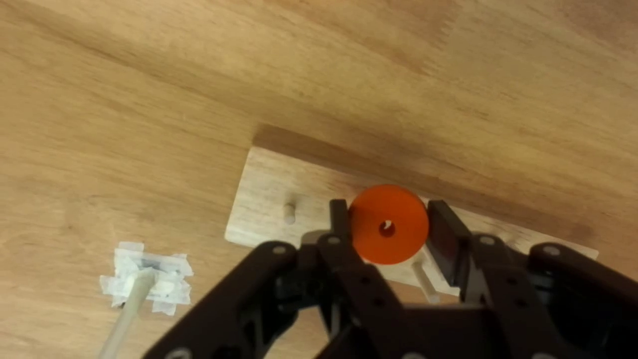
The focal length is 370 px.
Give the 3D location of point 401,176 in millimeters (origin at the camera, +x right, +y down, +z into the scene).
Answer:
(45, -3, 200)

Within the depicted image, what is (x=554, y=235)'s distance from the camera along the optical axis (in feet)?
0.745

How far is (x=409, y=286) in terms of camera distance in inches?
9.09

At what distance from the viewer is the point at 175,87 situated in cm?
16.8

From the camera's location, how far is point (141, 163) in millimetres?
181

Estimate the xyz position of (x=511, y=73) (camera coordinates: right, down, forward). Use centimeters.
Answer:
(9.6, -5.4, 18.3)

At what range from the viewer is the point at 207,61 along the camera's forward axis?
0.543 feet

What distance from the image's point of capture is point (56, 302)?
207 mm

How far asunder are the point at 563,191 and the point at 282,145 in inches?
6.56

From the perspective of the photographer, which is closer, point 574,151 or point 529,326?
point 529,326

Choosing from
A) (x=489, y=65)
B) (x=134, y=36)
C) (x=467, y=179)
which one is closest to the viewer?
(x=134, y=36)

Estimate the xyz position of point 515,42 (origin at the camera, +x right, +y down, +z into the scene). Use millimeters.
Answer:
(95, -68, 177)

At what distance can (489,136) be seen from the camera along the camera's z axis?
0.642 feet

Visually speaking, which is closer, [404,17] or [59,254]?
[404,17]

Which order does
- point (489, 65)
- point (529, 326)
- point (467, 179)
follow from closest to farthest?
point (529, 326) < point (489, 65) < point (467, 179)

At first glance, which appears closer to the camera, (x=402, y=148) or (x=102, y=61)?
(x=102, y=61)

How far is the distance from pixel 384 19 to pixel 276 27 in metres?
0.049

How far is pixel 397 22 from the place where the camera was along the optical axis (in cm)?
16.8

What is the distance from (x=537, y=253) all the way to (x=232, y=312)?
9.6 cm

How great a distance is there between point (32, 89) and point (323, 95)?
130mm

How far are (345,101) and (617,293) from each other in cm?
12.6

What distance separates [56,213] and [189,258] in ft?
0.227

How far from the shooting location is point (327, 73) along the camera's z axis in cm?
17.3
